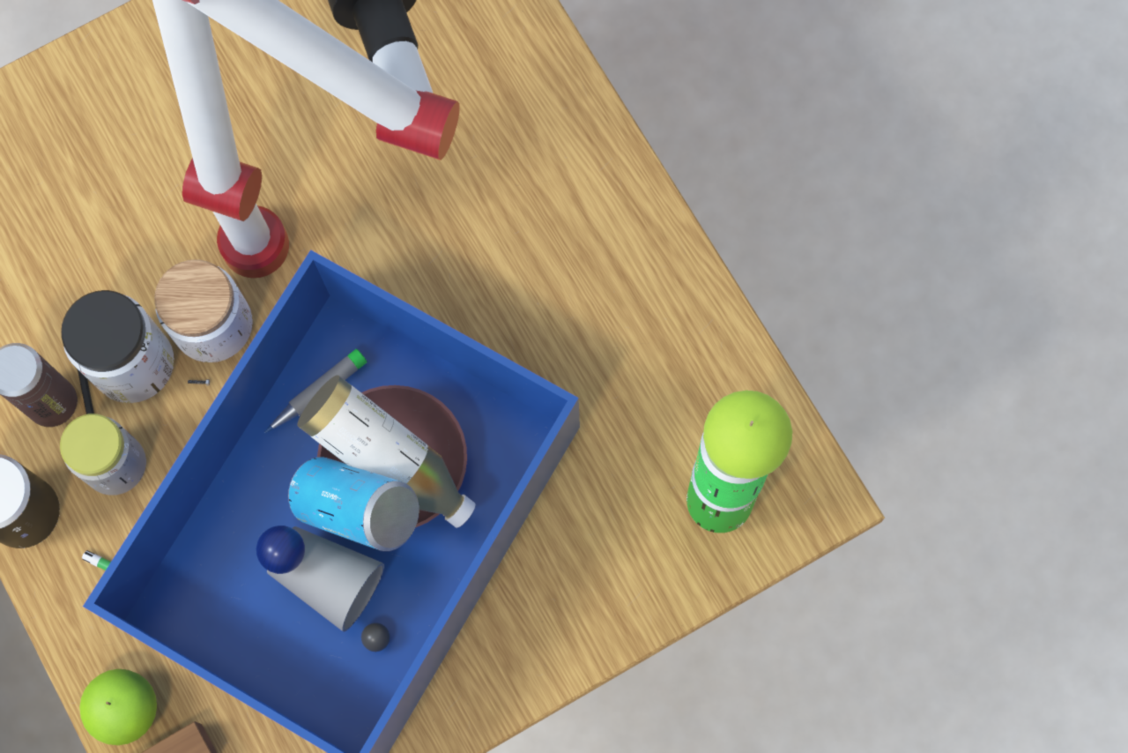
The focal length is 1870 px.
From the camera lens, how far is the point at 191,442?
177.2cm

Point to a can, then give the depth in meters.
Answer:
[353,503], 1.715 meters

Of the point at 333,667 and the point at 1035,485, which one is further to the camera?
the point at 1035,485

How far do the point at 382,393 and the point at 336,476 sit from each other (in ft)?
0.459

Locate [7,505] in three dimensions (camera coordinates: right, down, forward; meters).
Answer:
(-0.526, 0.122, 1.769)

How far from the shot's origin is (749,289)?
2604mm

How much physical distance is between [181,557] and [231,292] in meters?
0.270

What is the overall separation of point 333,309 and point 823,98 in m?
1.020

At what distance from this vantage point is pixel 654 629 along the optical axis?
183.8 cm

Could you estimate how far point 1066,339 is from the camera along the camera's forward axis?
2.577 meters

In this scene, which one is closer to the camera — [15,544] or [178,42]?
[178,42]

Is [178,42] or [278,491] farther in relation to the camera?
[278,491]

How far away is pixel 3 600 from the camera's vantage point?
2511 millimetres

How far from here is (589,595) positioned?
1847mm

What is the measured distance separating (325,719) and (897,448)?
1.024 m

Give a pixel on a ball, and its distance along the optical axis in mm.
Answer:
(375, 637), 1810 mm

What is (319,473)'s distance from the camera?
69.52 inches

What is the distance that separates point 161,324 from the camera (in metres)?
1.843

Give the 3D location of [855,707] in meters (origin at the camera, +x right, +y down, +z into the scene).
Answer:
(0.382, 0.434, 2.454)
